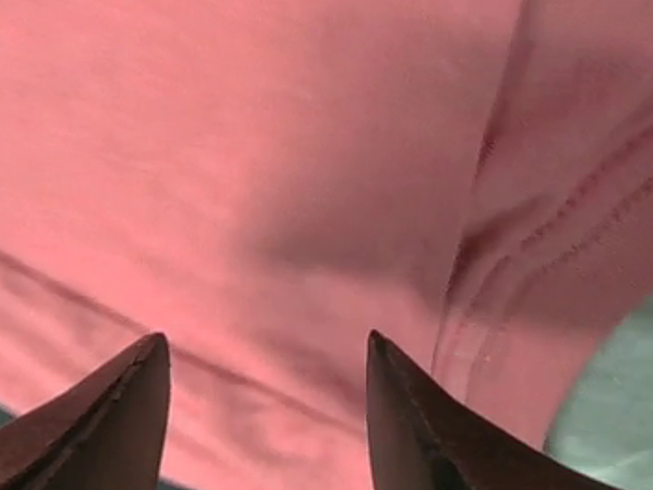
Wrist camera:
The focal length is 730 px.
lens-to-point at x=24, y=465 distance (cm) = 8.1
depth of the point at x=61, y=281 (cm) = 20.3
distance from camera to the point at x=230, y=481 (cm) = 24.9
camera depth of the point at x=622, y=206 (cm) = 14.1
distance from the point at x=363, y=252 to the point at x=522, y=206 (cm) = 3.7
